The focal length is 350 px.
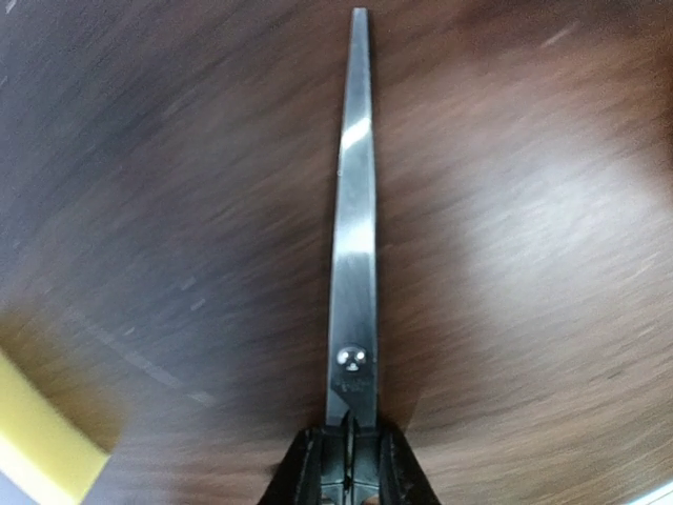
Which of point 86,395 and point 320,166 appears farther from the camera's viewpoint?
point 86,395

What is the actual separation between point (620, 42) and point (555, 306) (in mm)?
59

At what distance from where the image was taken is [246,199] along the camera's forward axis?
0.066 metres

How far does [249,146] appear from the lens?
62 mm

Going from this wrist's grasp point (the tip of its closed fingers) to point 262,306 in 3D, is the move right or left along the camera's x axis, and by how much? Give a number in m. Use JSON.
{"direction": "left", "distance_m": 0.019}

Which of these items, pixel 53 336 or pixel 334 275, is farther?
pixel 53 336

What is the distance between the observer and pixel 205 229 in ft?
0.227

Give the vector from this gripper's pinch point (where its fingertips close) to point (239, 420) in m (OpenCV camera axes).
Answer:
(-0.033, -0.006, 0.002)

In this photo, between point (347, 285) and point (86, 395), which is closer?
point (347, 285)

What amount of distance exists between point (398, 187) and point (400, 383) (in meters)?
0.048

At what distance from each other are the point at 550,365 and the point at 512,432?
27 mm

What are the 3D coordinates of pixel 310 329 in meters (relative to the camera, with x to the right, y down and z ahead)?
(-0.008, 0.015, 0.078)

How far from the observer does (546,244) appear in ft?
0.212

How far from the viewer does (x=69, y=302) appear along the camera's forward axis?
0.083 m

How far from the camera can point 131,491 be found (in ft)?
0.451

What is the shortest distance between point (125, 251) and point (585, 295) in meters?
0.108

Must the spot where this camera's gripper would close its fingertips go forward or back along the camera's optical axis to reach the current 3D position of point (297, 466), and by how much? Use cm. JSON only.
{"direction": "back", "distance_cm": 2.1}

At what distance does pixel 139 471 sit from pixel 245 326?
116 mm

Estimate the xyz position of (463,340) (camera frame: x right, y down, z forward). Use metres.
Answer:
(0.026, 0.017, 0.076)

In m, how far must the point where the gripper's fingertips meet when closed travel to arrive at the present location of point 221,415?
0.039

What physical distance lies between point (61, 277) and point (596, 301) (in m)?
0.141

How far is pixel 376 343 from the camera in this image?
0.250 feet

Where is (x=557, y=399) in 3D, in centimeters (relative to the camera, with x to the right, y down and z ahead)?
(6.0, 3.8, 8.3)

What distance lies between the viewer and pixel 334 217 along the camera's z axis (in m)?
0.066

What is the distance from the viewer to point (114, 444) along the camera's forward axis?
0.379 feet
